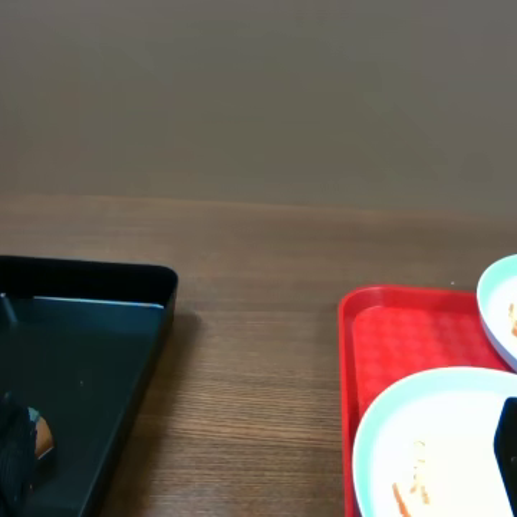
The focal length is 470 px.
jaw tip to the tray located at (x=410, y=329) distance	32.1 cm
